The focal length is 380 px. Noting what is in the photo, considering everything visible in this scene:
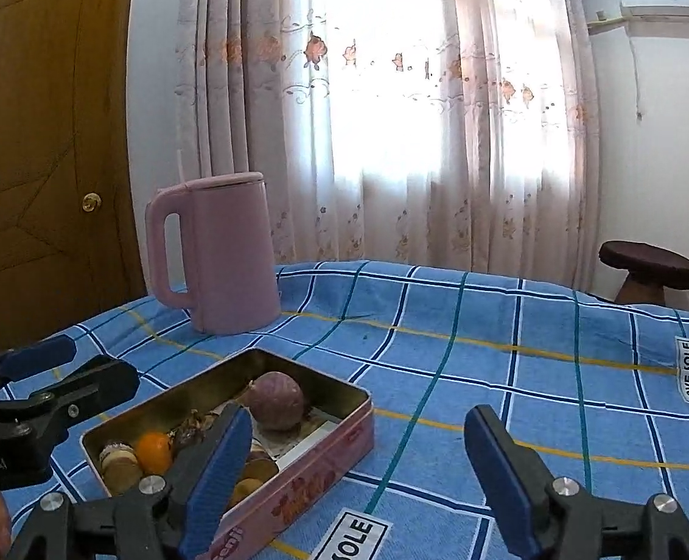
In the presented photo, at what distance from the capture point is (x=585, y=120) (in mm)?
1819

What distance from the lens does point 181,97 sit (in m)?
0.88

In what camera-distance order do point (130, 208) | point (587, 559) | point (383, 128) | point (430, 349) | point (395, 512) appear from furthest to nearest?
point (383, 128)
point (130, 208)
point (430, 349)
point (395, 512)
point (587, 559)

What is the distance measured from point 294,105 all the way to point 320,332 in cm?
88.2

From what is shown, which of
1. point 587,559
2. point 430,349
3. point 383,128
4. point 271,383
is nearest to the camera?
point 587,559

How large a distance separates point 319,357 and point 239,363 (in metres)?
0.10

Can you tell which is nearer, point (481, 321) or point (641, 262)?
point (481, 321)

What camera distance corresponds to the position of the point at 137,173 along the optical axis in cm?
97.8

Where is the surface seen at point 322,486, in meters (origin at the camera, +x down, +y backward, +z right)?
(0.141, -0.228, -0.016)

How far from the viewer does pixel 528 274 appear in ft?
6.04

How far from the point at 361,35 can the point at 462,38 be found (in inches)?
17.57

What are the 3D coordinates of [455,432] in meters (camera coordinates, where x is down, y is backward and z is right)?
(0.126, -0.284, 0.093)

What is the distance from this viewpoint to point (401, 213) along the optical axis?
53.69 inches

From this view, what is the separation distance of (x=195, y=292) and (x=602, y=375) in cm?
52.2

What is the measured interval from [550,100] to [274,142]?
1.60 m

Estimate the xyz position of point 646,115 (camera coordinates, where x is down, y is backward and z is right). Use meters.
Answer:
(-1.113, -1.636, 1.902)

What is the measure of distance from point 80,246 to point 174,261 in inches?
12.70

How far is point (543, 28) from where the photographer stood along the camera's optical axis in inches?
60.51

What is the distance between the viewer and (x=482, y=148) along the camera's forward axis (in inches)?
57.82

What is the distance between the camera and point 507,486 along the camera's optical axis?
0.07 m

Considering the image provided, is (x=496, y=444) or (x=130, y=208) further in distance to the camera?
(x=130, y=208)

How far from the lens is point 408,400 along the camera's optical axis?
334mm

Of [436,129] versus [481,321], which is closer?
[481,321]
